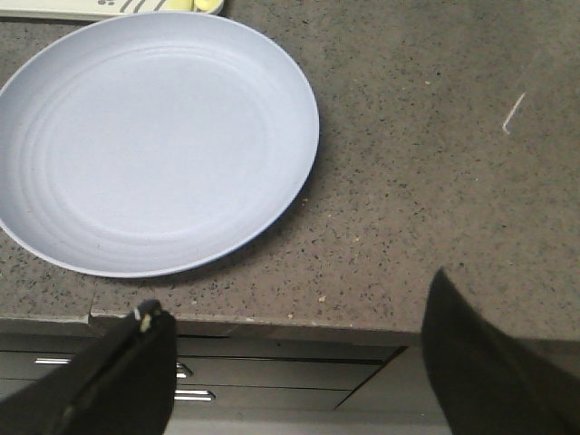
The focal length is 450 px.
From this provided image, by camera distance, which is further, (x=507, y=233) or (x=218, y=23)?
(x=218, y=23)

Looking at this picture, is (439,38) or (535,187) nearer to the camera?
(535,187)

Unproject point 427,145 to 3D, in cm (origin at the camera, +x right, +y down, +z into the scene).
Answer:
(10.7, -4.7, 34.0)

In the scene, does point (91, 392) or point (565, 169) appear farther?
point (565, 169)

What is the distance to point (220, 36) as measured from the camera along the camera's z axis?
36.0cm

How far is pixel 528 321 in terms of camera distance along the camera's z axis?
277 millimetres

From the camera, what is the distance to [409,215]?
0.31 metres

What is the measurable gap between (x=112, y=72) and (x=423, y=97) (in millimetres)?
250

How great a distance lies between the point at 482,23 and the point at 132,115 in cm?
31.9

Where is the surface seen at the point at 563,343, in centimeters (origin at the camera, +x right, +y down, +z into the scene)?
(16.9, 8.3, 27.5)

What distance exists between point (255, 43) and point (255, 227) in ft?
0.52

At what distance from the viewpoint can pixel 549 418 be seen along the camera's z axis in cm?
6.3

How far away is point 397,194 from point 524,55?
19.1 cm

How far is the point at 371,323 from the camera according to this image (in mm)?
273

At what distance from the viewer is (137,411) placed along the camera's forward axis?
0.306 ft

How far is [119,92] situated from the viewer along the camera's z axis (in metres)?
0.35

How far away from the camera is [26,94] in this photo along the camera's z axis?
1.071 feet

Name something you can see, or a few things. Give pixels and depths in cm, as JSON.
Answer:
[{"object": "plate", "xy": [154, 137], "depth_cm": 33.5}]
